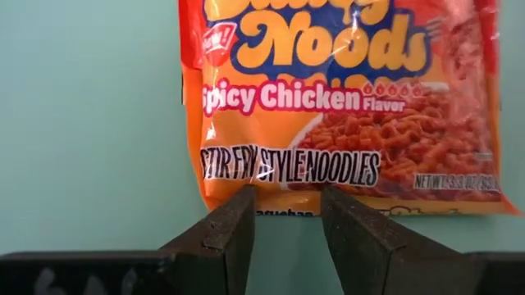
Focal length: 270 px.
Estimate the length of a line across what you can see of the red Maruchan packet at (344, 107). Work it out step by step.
True size ~ 13.3 cm
Opposite edges: (185, 107), (498, 107)
Size in pixels = 498 - 185 = 313 px
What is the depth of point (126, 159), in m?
0.112
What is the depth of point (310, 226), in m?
0.109
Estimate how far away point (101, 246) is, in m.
0.094
